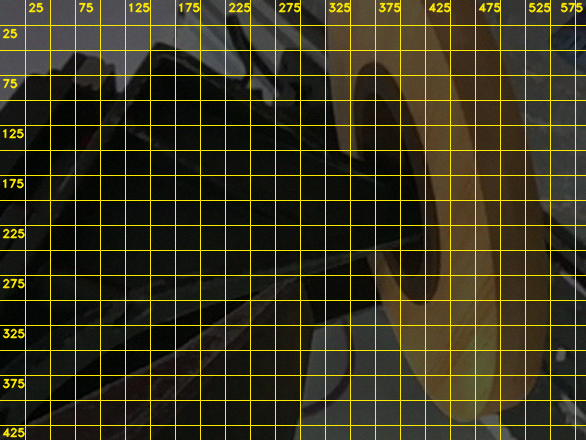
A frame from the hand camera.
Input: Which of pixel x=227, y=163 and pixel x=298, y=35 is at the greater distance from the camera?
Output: Pixel x=298, y=35
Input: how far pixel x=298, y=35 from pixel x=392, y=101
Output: 47.9cm
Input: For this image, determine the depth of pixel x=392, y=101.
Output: 19.6cm
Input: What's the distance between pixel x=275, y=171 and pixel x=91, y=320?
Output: 6.0cm
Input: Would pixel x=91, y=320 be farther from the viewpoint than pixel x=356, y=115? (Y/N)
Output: N
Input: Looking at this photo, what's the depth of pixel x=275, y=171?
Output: 22.8cm
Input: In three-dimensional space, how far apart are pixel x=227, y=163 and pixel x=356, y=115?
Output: 3.5cm
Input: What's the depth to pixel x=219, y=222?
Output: 22.0cm
